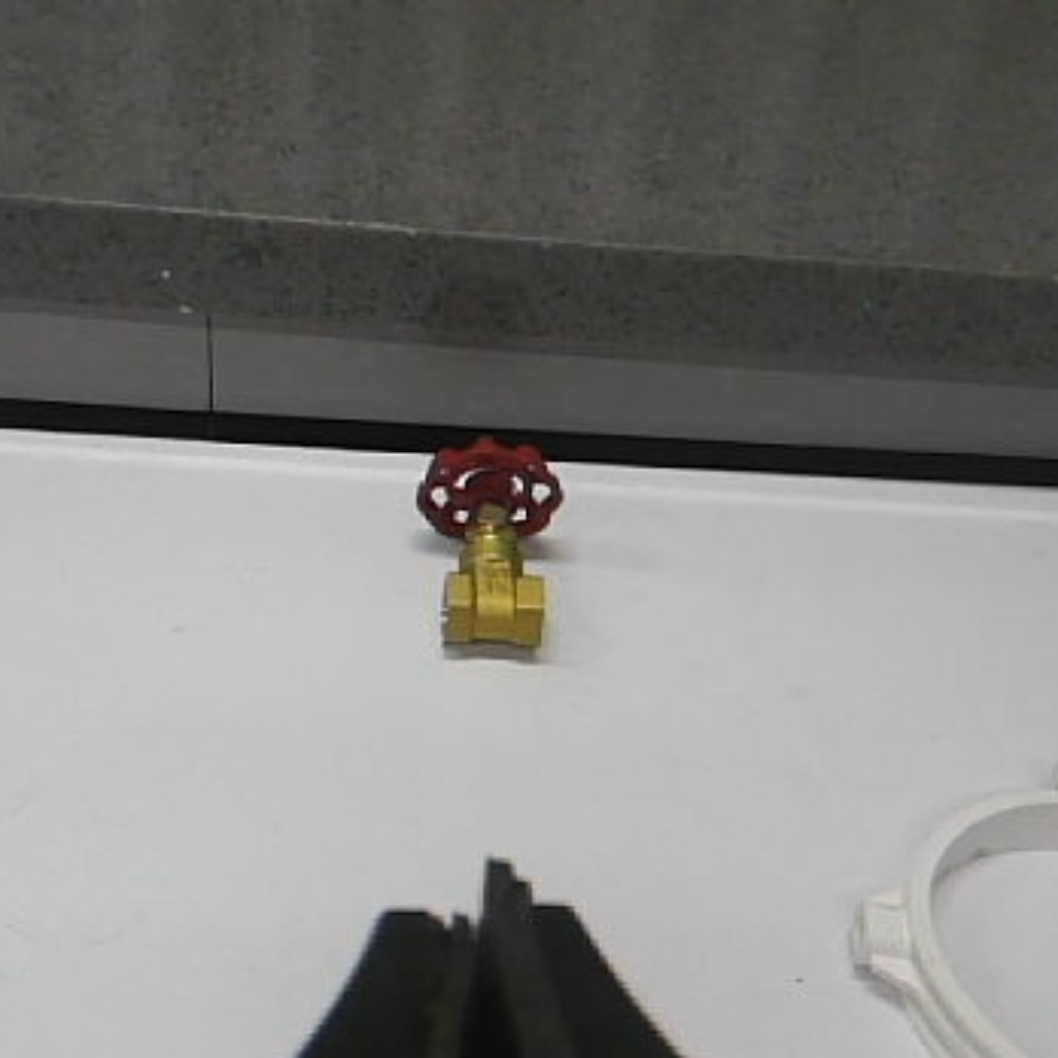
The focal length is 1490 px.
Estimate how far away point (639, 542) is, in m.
0.567
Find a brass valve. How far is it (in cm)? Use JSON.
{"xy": [490, 494], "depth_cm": 53.4}
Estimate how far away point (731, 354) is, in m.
0.575
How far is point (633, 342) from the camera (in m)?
0.568
